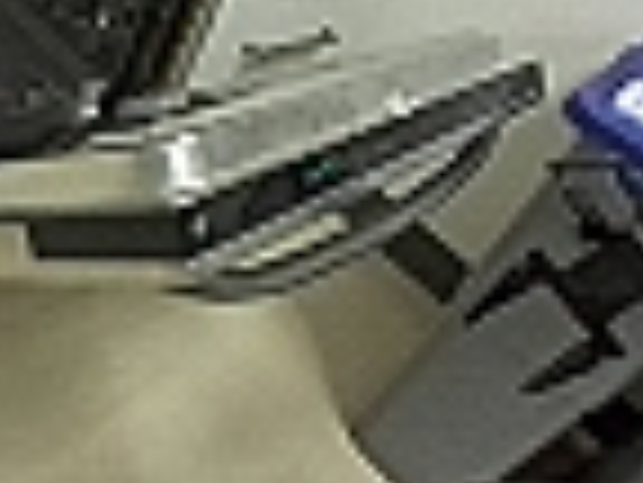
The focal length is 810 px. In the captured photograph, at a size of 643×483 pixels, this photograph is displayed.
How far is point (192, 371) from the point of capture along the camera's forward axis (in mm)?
1274

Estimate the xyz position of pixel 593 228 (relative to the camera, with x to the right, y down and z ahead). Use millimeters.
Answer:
(252, -14, 794)

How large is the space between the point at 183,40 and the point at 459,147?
1.922 feet

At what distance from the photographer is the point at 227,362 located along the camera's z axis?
4.336 ft

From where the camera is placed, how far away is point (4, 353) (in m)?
1.142

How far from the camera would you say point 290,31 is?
139.7cm

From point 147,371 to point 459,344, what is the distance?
46.9 centimetres

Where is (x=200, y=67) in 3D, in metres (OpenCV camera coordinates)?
(-0.195, -0.280, 1.278)

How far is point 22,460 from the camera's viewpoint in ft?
3.387

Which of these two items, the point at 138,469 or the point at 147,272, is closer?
the point at 147,272

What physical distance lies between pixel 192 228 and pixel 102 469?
665mm

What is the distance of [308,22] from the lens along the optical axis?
142.1 centimetres

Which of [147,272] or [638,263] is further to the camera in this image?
[638,263]

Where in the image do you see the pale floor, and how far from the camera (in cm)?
(40,433), 107.0 cm

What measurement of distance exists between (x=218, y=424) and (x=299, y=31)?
0.687 m

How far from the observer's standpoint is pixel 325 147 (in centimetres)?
61.1

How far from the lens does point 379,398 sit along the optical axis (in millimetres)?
1346

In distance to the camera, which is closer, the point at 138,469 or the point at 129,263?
the point at 129,263
